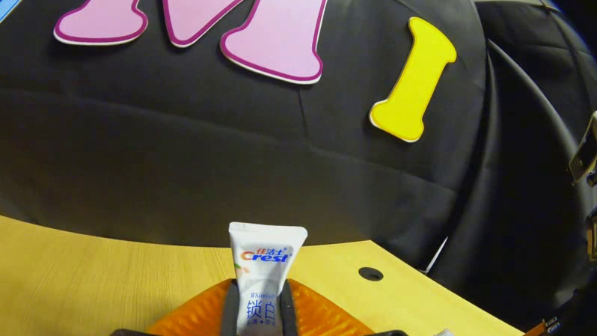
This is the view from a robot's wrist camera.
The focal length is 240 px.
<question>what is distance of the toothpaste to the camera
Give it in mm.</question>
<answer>114 mm, roughly.</answer>
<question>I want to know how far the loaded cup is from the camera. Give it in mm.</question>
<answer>I can't spot any loaded cup.</answer>
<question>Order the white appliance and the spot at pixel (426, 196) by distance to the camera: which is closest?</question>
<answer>I can't spot any white appliance.</answer>
